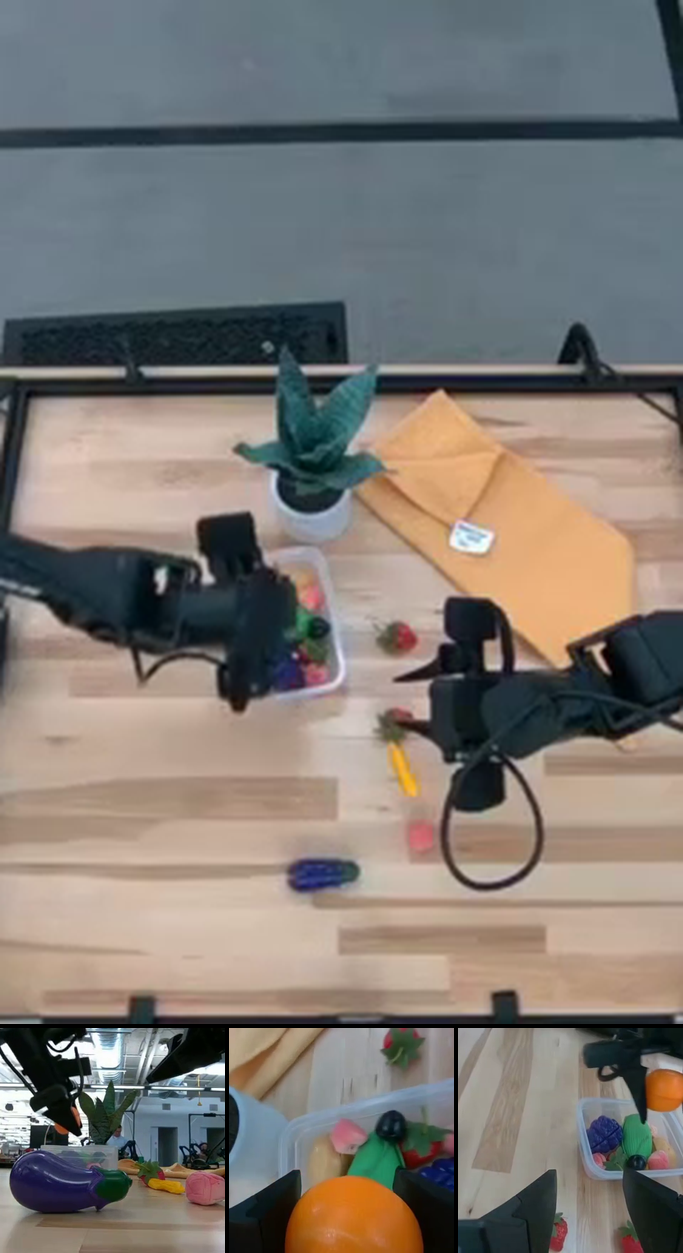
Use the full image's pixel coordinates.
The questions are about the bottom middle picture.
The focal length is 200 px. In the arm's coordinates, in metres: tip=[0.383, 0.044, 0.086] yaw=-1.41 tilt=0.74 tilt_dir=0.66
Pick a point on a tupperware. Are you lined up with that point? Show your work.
Tupperware: at (313, 1127)
Going straight down, the gripper lands at: (378, 1188)
Error right in the picture ≈ -0.045 m
Error up in the picture ≈ 0.051 m
Picture right, in the arm's axes = (cos(yaw), sin(yaw)) = (cos(-1.41), sin(-1.41)) = (0.160, -0.987)
Picture up, in the arm's axes = (-sin(yaw), cos(yaw)) = (0.987, 0.160)
Move = error right × picture right + error up × picture up = -0.045 × (0.160, -0.987) + 0.051 × (0.987, 0.160) = (0.043, 0.053) m
New position = tip + move = (0.383, 0.044) + (0.043, 0.053) = (0.426, 0.097) m
Length of the move = √(0.043² + 0.053²) = 0.068 m
Lined up (within 0.02 m)? 0.068 ≥ 0.02, so no
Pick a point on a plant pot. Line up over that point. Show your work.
Plant pot: at (231, 1131)
Going straight down, the gripper lands at: (378, 1188)
Error right in the picture ≈ -0.117 m
Error up in the picture ≈ 0.050 m
Picture right, in the arm's axes = (cos(yaw), sin(yaw)) = (cos(-1.41), sin(-1.41)) = (0.160, -0.987)
Picture up, in the arm's axes = (-sin(yaw), cos(yaw)) = (0.987, 0.160)
Move = error right × picture right + error up × picture up = -0.117 × (0.160, -0.987) + 0.050 × (0.987, 0.160) = (0.031, 0.123) m
New position = tip + move = (0.383, 0.044) + (0.031, 0.123) = (0.414, 0.167) m
Length of the move = √(0.031² + 0.123²) = 0.127 m
Lined up before moving (within 0.02 m)? 0.127 ≥ 0.02, so no
